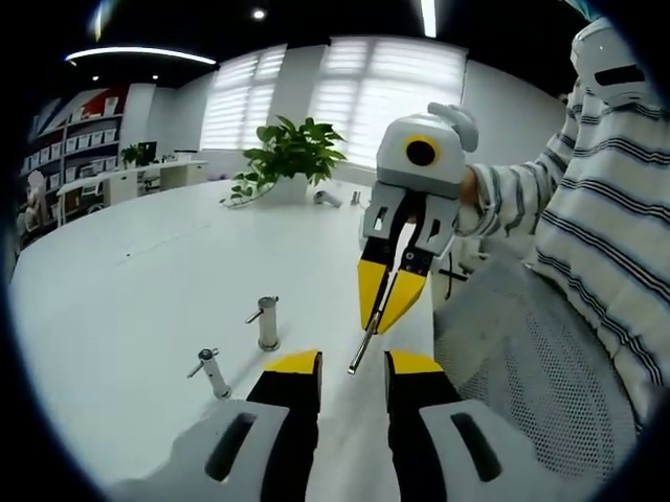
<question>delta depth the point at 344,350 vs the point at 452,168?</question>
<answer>~10.1 cm</answer>
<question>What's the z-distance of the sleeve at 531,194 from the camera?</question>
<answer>~23.3 cm</answer>
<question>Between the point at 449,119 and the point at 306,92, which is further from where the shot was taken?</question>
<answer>the point at 306,92</answer>
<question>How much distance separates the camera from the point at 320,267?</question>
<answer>~43.3 cm</answer>
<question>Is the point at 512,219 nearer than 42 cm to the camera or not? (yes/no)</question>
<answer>yes</answer>
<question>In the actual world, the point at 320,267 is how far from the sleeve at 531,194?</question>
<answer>~39.5 cm</answer>
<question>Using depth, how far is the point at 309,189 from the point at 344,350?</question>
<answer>~110.1 cm</answer>
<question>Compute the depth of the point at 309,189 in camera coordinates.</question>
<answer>~121.3 cm</answer>
